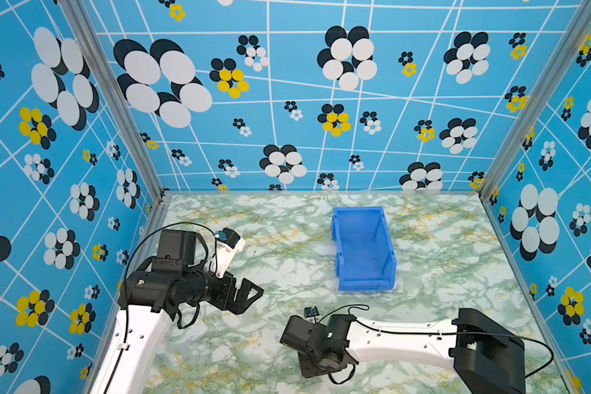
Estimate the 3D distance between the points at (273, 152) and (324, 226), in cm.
30.3
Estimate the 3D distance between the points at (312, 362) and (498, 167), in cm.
89.5
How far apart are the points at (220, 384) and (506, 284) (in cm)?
83.5
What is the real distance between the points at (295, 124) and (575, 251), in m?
0.822
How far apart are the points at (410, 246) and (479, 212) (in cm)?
29.9
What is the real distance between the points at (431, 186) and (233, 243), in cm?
86.5
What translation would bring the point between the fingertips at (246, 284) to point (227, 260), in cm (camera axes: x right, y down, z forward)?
-2.4, -6.1, -8.3
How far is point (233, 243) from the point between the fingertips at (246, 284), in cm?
12.3
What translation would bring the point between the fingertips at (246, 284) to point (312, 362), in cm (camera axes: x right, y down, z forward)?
14.4, 16.5, -1.3
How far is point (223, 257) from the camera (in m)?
0.659
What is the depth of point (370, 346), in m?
0.548
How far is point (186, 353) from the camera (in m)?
0.872
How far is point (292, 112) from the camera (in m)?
1.031
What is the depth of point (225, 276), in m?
0.641
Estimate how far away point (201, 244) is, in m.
0.604
